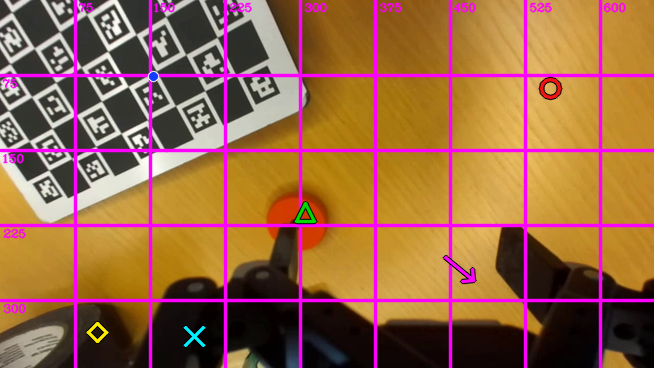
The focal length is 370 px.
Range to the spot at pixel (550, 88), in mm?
199
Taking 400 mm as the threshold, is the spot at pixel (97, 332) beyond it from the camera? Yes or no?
No
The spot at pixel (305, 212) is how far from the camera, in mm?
225
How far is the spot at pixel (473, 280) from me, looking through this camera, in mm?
239
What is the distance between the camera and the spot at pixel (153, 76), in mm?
203
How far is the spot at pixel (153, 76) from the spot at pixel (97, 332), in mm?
161
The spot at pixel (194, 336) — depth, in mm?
88
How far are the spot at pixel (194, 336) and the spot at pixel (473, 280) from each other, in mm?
197
